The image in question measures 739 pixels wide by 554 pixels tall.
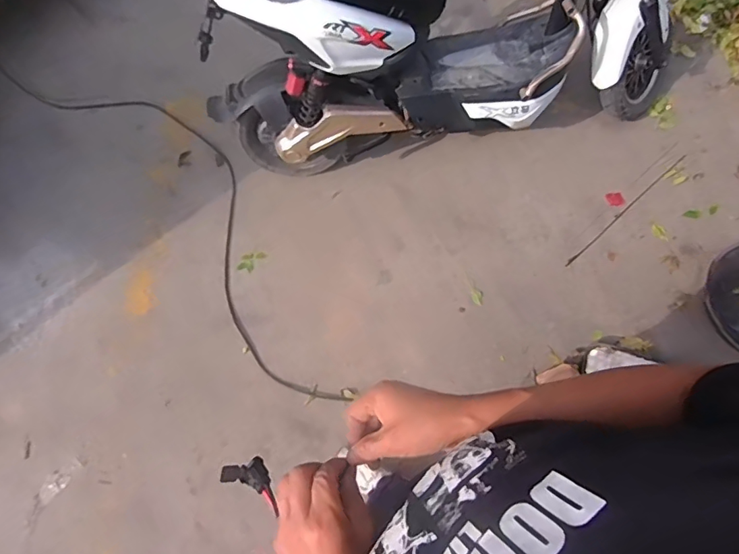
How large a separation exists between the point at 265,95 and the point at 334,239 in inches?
19.17

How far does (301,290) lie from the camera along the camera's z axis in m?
1.636

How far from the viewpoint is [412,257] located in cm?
158.9

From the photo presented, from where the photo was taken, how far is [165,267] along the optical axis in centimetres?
173.9

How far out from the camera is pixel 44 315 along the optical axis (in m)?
1.734

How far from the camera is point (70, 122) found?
1.975 metres

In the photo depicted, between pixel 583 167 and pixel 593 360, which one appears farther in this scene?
pixel 583 167

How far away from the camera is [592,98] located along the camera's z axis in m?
1.607

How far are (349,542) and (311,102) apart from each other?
4.202ft

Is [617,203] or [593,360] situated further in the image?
[617,203]

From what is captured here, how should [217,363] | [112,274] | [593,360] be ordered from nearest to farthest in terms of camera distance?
1. [593,360]
2. [217,363]
3. [112,274]

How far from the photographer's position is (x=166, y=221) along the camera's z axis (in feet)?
5.899

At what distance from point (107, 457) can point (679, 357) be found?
1.719 metres

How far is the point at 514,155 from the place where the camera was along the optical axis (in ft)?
5.337

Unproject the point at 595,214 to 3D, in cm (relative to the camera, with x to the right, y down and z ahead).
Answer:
(77.2, -21.4, 160.0)

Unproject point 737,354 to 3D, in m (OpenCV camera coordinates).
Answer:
(1.058, 0.224, 1.306)

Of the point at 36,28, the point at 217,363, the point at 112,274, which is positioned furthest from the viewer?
the point at 36,28

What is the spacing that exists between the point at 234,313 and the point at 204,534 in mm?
641

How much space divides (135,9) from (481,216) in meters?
1.795

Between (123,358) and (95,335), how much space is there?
0.141 meters

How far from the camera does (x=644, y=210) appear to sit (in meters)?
1.566

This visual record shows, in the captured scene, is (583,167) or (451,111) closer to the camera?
(451,111)

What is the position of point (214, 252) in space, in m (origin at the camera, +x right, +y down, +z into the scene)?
(-0.523, -0.084, 1.729)
